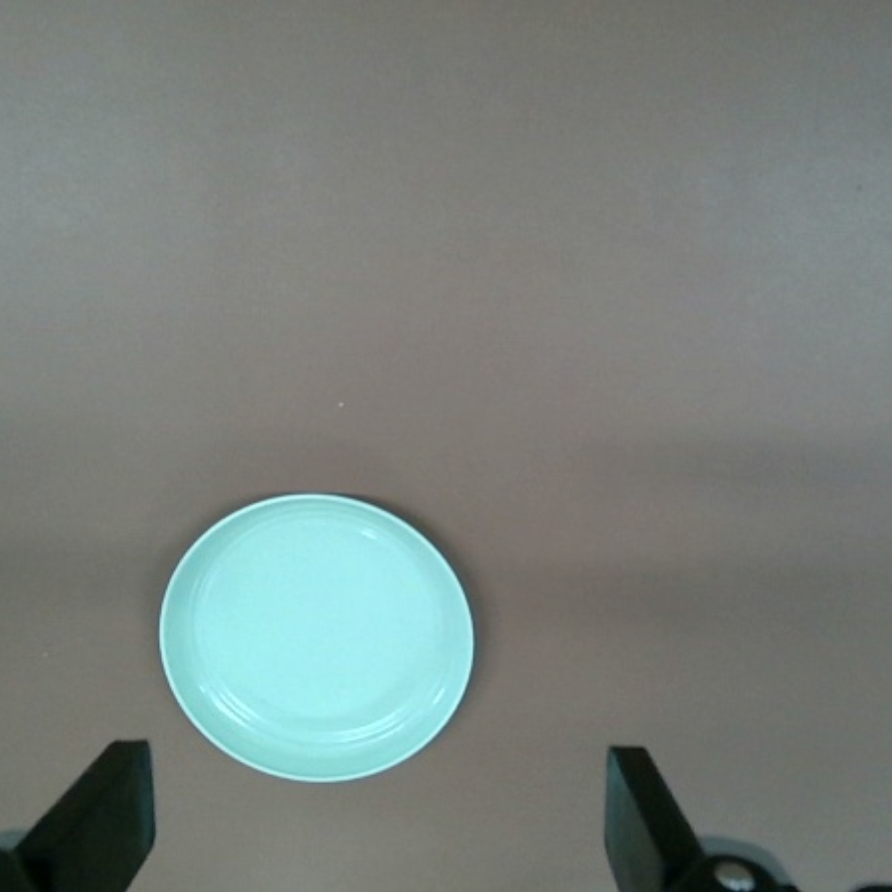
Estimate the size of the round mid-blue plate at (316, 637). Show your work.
Actual span ≈ 19.7 cm
Opposite edges: (160, 638), (471, 638)
Span in the image = 471 − 160 = 311 px
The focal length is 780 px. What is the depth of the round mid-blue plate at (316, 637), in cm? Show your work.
Distance = focal length × actual span ÷ span in the image = 780 × 19.7 ÷ 311 = 49.4 cm
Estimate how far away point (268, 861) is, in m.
0.556
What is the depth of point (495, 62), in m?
0.428
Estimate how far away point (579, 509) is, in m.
0.491
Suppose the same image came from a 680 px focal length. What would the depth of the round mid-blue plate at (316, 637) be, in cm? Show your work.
Distance = focal length × actual span ÷ span in the image = 680 × 19.7 ÷ 311 = 43.1 cm
